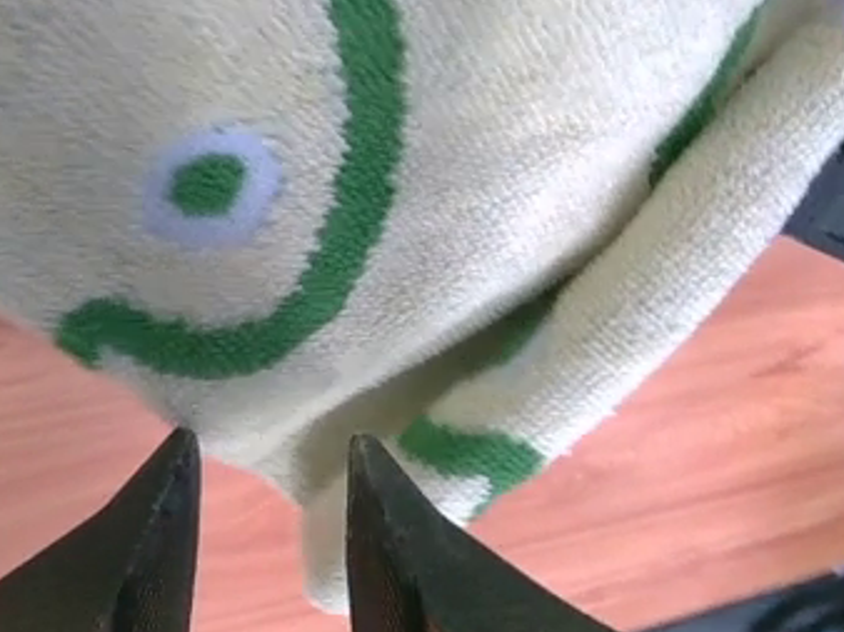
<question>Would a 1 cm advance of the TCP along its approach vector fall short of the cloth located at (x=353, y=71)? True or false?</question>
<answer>True</answer>
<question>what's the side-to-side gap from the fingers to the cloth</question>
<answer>Right: 1.0 cm</answer>
